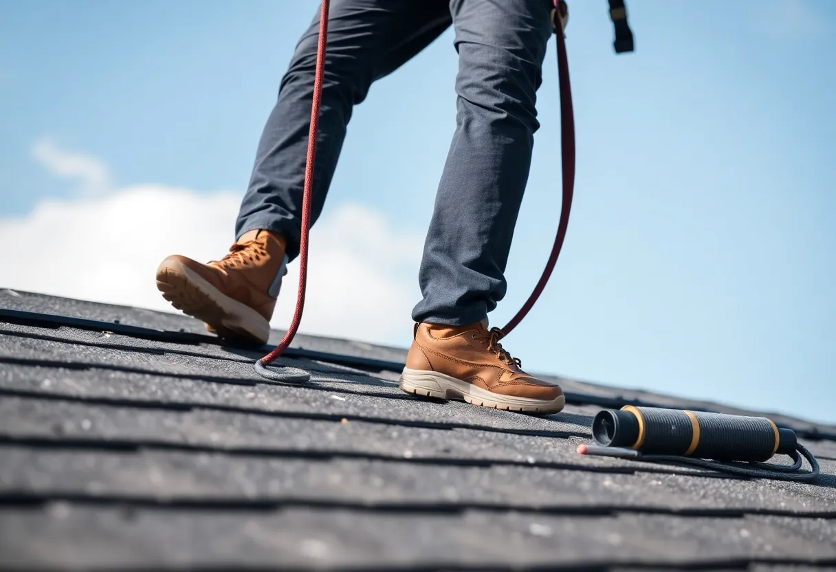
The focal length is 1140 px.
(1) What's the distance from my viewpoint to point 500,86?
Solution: 2.05 metres.
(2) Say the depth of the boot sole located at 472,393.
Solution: 2.06 metres.
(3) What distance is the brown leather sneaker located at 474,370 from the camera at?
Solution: 2.05 metres.
